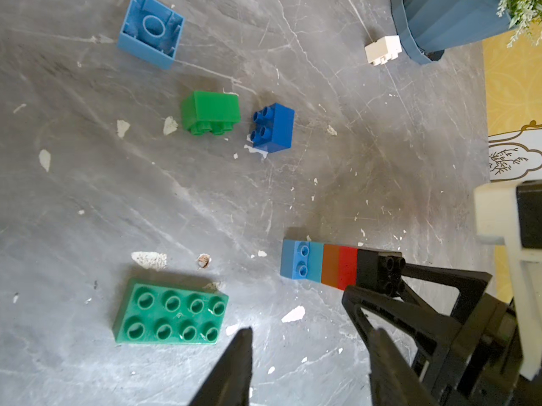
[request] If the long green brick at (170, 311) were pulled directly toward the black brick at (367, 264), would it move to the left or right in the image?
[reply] Right.
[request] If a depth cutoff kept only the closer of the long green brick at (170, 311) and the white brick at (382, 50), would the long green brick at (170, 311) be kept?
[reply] Yes.
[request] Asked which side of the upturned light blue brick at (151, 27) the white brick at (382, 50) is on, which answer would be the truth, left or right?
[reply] Right.
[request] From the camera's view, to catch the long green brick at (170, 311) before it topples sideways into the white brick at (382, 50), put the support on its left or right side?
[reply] Right.
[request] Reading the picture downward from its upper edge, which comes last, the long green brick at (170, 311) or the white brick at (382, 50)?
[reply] The long green brick.
